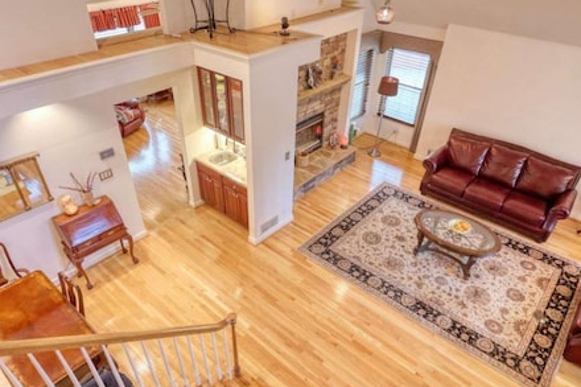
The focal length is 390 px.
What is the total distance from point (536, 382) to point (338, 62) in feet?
18.3

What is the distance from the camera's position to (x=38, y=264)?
4600mm

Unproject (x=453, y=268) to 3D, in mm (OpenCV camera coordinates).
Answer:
(2223, 1038, 5232)

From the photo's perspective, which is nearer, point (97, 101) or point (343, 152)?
point (97, 101)

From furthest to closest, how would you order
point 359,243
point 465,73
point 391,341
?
point 465,73 → point 359,243 → point 391,341

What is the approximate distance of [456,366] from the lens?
401cm

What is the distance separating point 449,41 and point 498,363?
205 inches

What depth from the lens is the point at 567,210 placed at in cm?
552

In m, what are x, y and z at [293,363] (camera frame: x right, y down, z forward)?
(0.03, 1.81, 3.98)

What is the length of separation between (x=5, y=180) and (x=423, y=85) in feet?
22.4

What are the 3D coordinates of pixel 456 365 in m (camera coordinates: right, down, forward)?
(1.77, 1.85, 4.03)

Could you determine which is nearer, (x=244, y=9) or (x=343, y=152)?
(x=244, y=9)

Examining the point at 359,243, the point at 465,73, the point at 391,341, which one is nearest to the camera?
the point at 391,341

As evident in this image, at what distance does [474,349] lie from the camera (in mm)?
4188

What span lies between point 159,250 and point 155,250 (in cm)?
6

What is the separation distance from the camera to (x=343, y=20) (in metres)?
6.25

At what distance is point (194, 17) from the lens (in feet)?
16.4

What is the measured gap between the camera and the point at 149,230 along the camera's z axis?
18.9 feet

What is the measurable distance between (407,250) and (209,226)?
9.72 ft

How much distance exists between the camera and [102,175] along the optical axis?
4844 mm

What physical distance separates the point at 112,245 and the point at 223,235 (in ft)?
5.00

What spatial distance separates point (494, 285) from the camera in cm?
500

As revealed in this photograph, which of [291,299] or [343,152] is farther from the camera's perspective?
[343,152]
